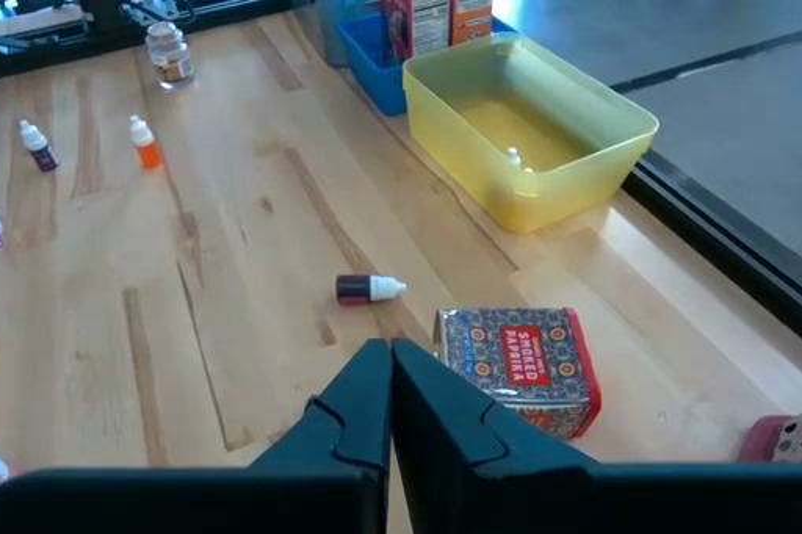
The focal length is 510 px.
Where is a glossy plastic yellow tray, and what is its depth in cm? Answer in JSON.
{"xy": [506, 104], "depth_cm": 50.2}
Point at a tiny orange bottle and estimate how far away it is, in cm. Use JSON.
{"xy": [149, 151], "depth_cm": 47.1}
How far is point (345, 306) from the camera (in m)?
0.363
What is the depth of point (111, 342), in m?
0.354
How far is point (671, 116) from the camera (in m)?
1.832
